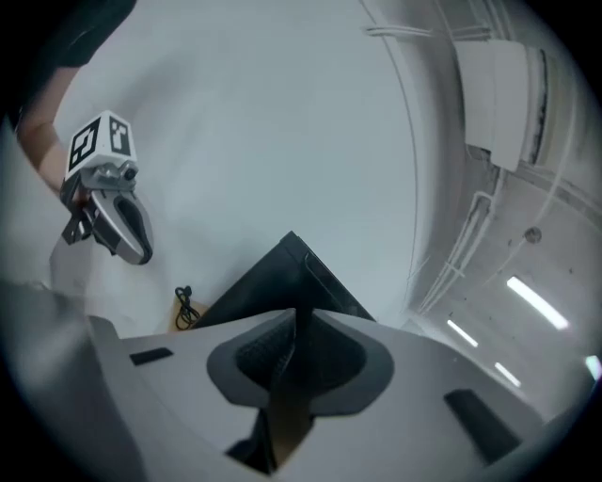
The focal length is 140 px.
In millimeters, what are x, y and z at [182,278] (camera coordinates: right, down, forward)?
(-472, 150, 454)

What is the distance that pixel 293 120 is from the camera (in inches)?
15.22

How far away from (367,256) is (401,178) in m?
0.58

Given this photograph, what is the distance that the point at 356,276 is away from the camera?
103.7cm

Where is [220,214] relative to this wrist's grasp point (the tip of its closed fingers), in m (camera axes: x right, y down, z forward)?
(-0.267, -0.140, 0.326)

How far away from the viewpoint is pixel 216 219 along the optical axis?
434mm

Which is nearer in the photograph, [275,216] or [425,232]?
[275,216]

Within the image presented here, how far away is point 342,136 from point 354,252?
2.145 ft

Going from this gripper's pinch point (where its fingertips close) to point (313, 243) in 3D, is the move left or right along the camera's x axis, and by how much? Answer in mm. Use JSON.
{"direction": "right", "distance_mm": 60}

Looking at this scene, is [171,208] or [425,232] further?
[425,232]

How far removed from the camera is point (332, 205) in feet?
2.05

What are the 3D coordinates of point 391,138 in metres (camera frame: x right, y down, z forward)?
(0.468, -0.532, 0.581)

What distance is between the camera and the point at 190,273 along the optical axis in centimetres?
46.4

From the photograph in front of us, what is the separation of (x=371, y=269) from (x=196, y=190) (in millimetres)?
1223

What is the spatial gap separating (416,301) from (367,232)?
4.39 meters

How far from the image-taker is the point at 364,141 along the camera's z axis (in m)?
0.53

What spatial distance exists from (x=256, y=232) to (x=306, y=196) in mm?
238

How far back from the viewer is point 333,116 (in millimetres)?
425

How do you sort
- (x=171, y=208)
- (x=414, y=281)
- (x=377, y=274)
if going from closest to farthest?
(x=171, y=208) → (x=377, y=274) → (x=414, y=281)

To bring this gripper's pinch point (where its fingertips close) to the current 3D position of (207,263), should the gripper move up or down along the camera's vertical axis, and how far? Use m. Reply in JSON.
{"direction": "down", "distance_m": 0.035}

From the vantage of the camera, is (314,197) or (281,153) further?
(314,197)

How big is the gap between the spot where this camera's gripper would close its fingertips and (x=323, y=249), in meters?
0.63

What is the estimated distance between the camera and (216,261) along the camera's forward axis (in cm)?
49.7

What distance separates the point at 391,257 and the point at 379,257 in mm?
239

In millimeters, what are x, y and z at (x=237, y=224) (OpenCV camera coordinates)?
(-231, -55, 476)

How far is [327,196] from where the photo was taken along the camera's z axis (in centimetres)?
59.0

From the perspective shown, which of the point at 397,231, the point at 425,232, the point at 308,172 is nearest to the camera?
the point at 308,172
